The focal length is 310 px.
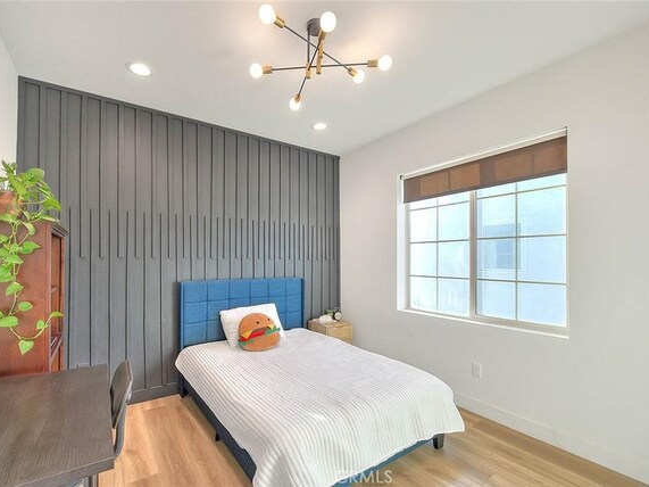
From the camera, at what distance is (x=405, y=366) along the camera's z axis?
7.71 feet

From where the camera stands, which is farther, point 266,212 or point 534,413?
point 266,212

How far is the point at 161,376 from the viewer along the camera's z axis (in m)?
2.88

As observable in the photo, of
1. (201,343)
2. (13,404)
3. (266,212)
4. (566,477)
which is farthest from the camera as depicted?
(266,212)

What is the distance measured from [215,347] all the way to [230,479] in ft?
3.80

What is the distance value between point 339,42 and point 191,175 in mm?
1894

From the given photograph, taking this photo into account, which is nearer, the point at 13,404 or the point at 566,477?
the point at 13,404

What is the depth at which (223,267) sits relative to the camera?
3.27 meters

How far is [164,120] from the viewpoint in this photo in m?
2.93

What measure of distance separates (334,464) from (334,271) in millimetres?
2767

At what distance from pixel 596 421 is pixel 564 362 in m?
0.37

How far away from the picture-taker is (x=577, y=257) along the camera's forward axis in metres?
2.17

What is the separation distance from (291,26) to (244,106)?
1.10 meters

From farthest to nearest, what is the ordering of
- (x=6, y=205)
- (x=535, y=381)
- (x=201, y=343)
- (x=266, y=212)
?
(x=266, y=212), (x=201, y=343), (x=535, y=381), (x=6, y=205)

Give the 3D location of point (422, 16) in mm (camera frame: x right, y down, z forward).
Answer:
(557, -1304, 1805)

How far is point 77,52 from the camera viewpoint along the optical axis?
2045 mm

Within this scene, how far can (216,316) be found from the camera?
122 inches

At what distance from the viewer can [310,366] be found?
2.38m

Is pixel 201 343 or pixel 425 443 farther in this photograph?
pixel 201 343

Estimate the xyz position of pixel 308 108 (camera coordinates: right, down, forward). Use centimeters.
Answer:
(-15, -125, 288)

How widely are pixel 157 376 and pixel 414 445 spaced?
7.53 ft

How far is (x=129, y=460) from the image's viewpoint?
78.4 inches

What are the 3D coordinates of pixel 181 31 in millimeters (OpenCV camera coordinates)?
(-881, -1298, 1878)
